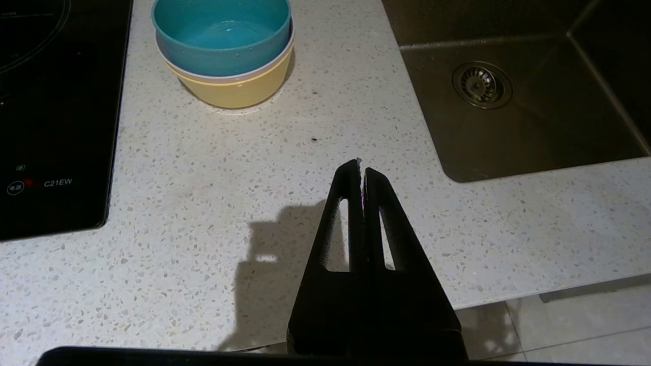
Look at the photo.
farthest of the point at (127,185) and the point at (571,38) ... The point at (571,38).
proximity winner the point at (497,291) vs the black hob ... The point at (497,291).
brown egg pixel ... Not in the image.
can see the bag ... No.
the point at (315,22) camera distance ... 39 cm.
